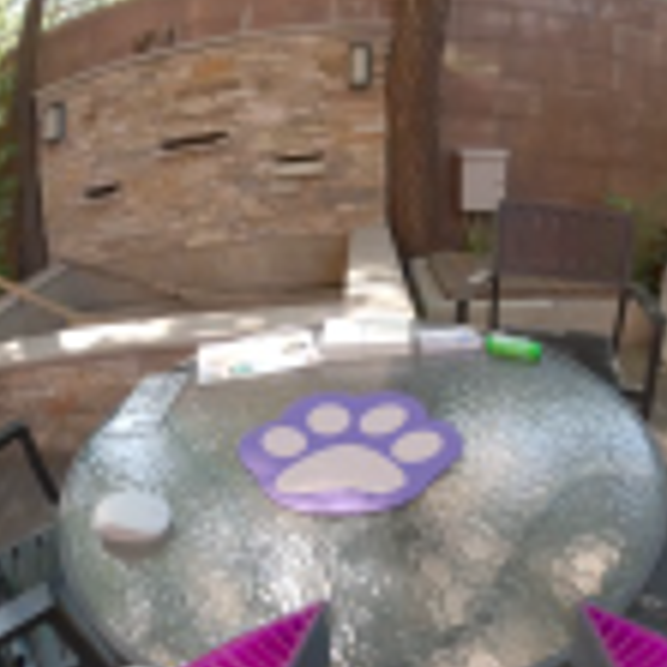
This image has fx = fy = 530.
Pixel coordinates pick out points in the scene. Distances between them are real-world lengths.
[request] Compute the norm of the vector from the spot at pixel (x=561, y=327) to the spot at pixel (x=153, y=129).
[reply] 294cm
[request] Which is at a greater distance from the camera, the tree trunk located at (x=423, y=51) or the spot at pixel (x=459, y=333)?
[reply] The tree trunk located at (x=423, y=51)
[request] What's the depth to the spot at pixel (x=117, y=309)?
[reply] 373cm
